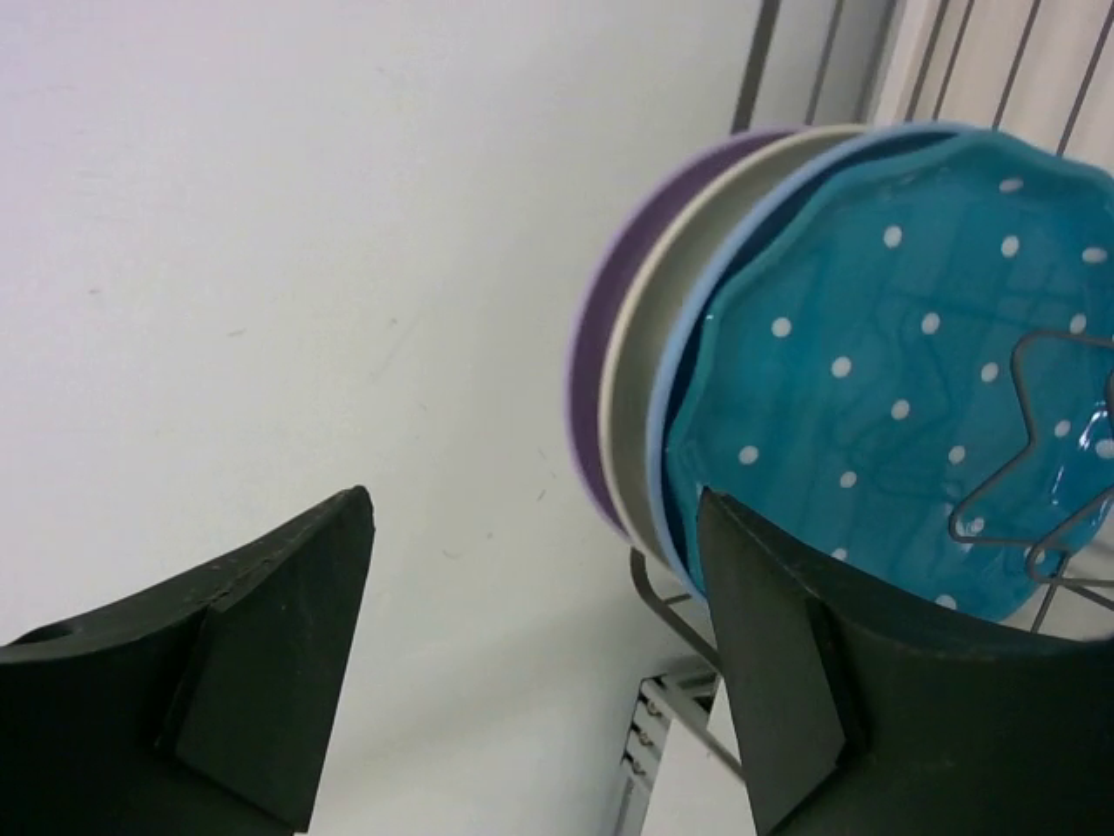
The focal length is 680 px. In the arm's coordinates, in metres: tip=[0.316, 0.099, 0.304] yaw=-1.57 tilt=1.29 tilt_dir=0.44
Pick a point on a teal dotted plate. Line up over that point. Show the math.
Teal dotted plate: at (853, 408)
Where the gripper would land: (1004, 517)
Offset right in the picture: about -0.013 m
Offset up in the picture: about 0.038 m
Picture right, in the arm's axes = (cos(yaw), sin(yaw)) = (cos(-1.57), sin(-1.57)) = (0.001, -1.000)
Picture up, in the arm's axes = (-sin(yaw), cos(yaw)) = (1.000, 0.001)
Move = offset right * picture right + offset up * picture up = -0.013 * (0.001, -1.000) + 0.038 * (1.000, 0.001) = (0.038, 0.013) m
New position = tip + move = (0.316, 0.099) + (0.038, 0.013) = (0.354, 0.112) m
Distance to move = sqrt(0.038^2 + 0.013^2) = 0.040 m
Lined up before moving (within 0.02 m)? 0.040 >= 0.02, so no
